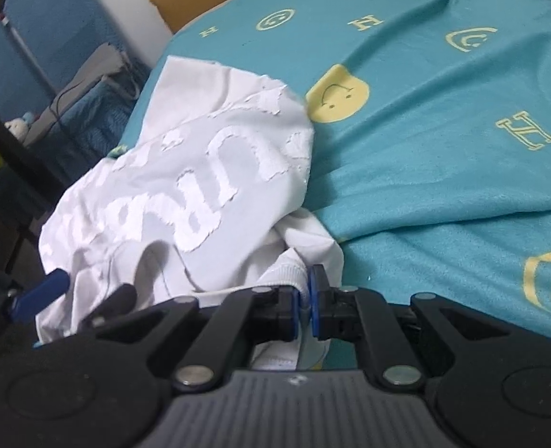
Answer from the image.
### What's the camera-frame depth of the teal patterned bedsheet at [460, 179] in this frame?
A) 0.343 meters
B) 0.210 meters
B)

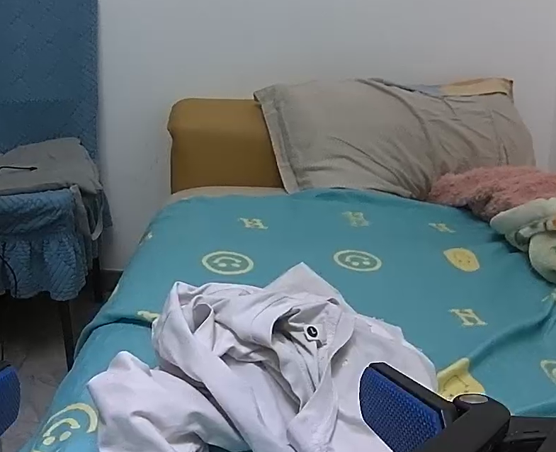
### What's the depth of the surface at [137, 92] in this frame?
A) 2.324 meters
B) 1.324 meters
B)

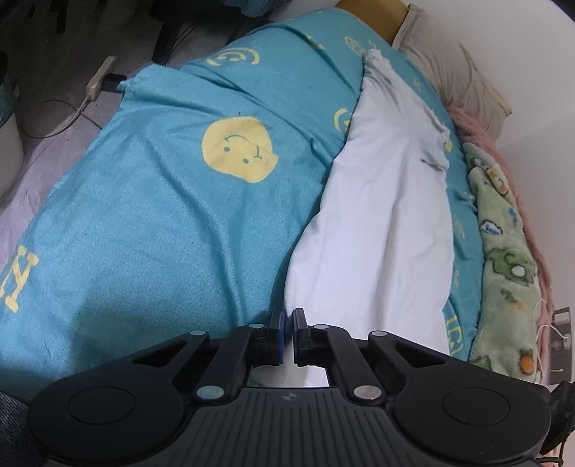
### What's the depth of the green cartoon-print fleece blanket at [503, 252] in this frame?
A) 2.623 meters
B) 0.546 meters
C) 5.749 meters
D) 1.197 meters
B)

